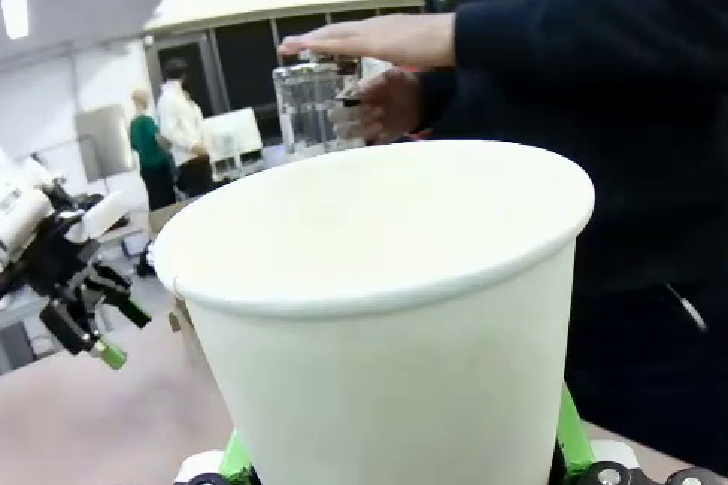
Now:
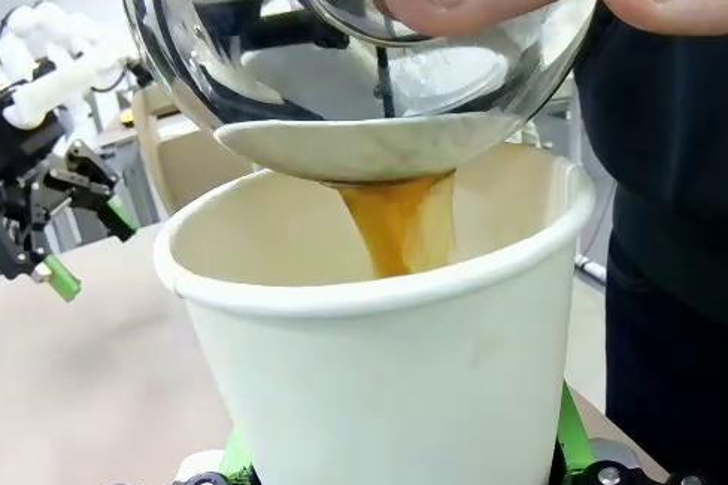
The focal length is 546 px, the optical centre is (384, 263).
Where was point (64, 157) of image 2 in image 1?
[92, 266]
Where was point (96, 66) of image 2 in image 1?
[129, 202]
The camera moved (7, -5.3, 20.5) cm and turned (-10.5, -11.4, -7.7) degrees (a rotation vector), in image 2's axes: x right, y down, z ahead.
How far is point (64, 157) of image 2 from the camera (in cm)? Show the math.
Same point in image 1: (92, 266)
Lens distortion: too large to triangulate
Depth ≈ 41.2 cm
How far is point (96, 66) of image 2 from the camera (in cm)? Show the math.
Same point in image 1: (129, 202)
Lens distortion: too large to triangulate
Depth ≈ 36.4 cm
